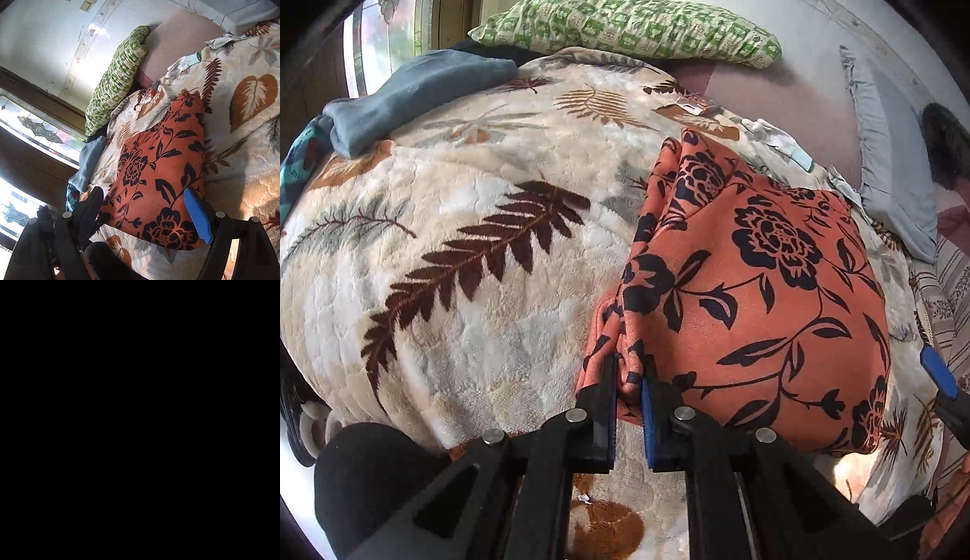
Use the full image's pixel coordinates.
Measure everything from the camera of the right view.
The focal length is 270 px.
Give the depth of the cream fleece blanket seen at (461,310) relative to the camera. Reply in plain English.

The depth is 5.1 in.

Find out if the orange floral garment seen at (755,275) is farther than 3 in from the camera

Yes.

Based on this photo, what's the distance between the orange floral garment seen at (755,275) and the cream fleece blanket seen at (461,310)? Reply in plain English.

They're about 6.7 in apart.

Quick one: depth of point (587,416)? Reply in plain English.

Looks like 3.0 in.

